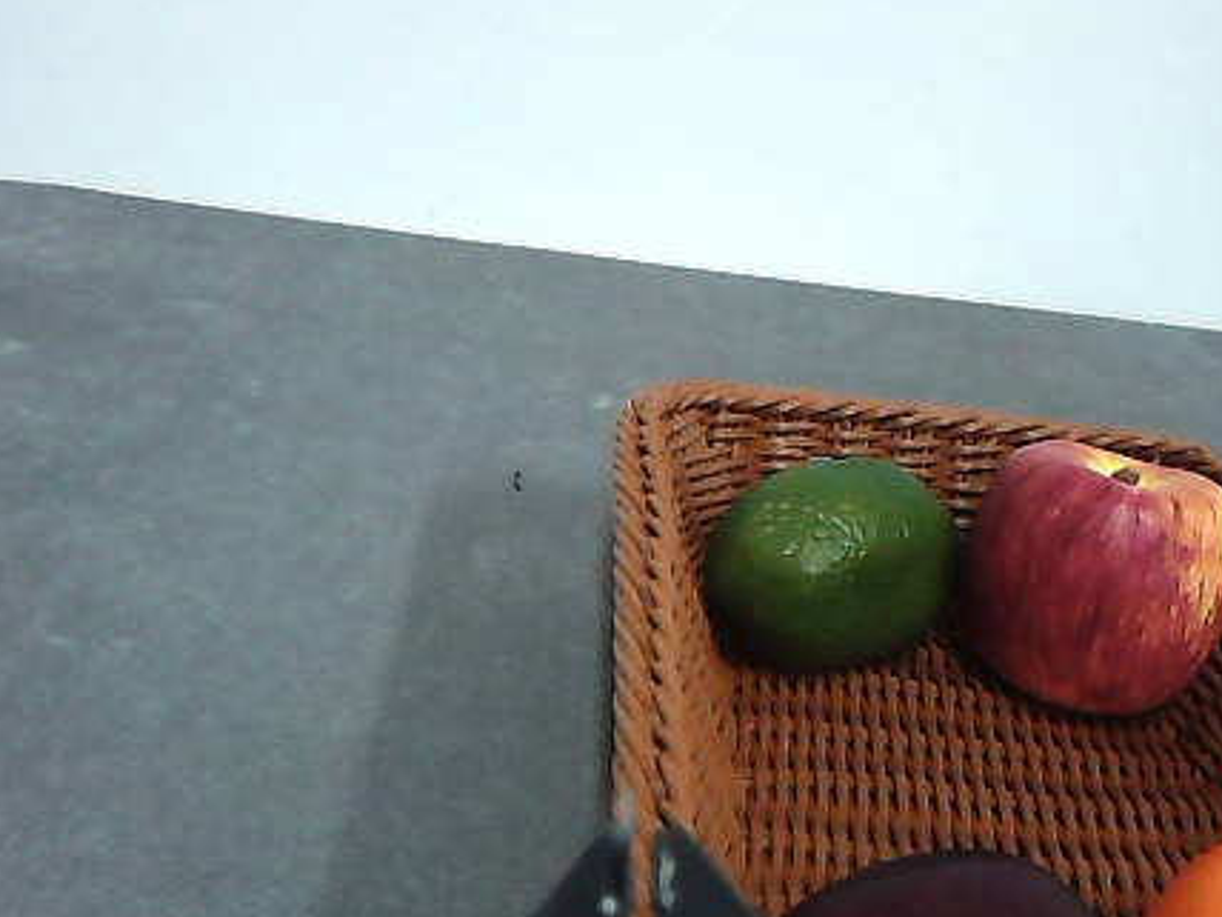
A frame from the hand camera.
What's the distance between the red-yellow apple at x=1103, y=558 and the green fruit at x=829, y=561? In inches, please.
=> 2.7
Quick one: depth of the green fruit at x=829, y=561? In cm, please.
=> 34.1
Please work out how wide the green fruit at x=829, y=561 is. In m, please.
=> 0.069
